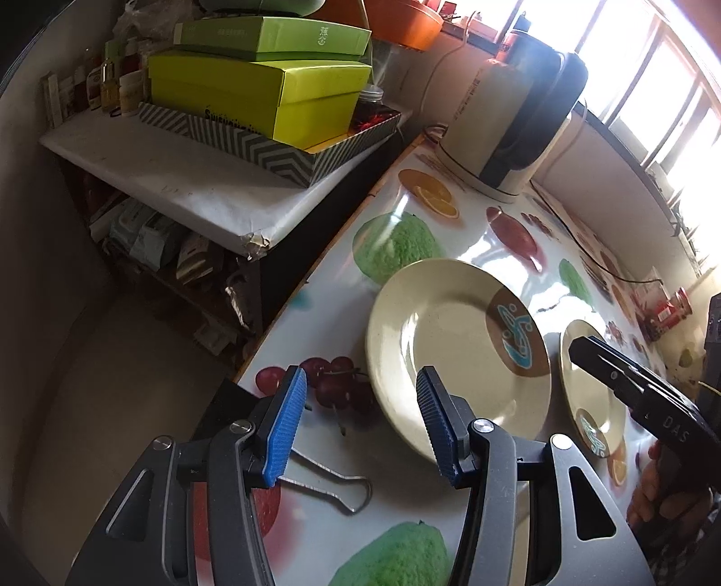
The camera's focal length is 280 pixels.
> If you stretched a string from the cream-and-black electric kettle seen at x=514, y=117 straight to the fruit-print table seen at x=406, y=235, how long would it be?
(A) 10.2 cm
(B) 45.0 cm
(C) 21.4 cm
(C)
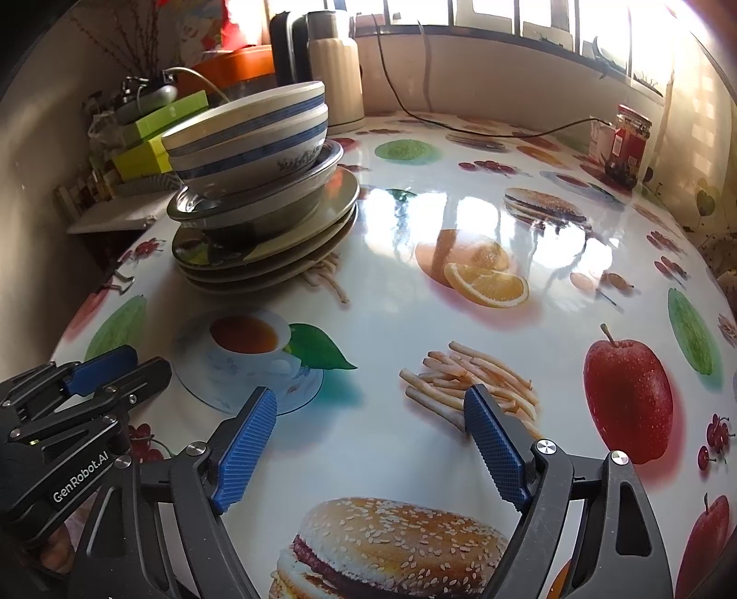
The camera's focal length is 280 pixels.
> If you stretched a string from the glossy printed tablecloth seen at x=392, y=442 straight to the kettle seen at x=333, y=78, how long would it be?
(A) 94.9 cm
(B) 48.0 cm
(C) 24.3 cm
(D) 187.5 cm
(B)
